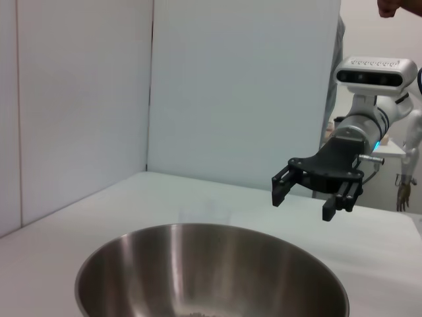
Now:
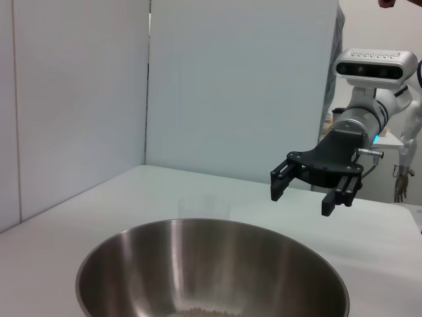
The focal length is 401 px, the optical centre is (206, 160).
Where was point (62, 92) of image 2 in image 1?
[65, 98]
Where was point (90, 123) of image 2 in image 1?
[92, 128]
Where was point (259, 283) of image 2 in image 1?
[259, 288]
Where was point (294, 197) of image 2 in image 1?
[296, 204]
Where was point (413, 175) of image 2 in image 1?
[415, 184]
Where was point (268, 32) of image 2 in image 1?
[269, 39]
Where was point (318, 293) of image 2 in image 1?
[318, 298]
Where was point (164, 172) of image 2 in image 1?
[165, 178]
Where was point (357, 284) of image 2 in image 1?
[358, 291]
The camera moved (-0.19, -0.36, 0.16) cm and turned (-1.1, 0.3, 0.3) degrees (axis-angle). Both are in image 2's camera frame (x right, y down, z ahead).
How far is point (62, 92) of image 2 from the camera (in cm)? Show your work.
In image 1: (65, 98)
Lens distortion: small
Corrected for the turn = (65, 98) rotated by (1.1, -0.3, -0.3) degrees = (62, 91)
Shift in y = 91 - 92 = -1 px, too small to triangulate
Estimated depth ≈ 66.4 cm
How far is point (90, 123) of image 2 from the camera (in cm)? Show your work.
In image 1: (92, 128)
Lens distortion: small
Corrected for the turn = (92, 128) rotated by (1.1, -0.3, -0.3) degrees = (89, 121)
Shift in y = 121 - 123 = -2 px, too small to triangulate
Estimated depth ≈ 75.1 cm
